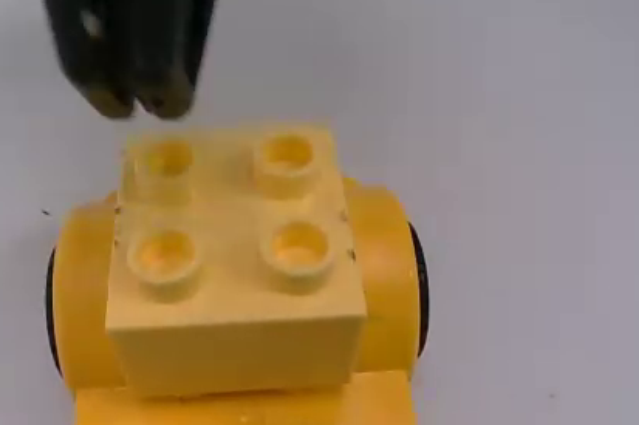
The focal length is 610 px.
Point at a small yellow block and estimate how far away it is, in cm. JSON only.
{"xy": [235, 295], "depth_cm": 7.5}
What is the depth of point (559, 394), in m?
0.113
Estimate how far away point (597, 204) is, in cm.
13.6
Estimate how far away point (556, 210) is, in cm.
13.5
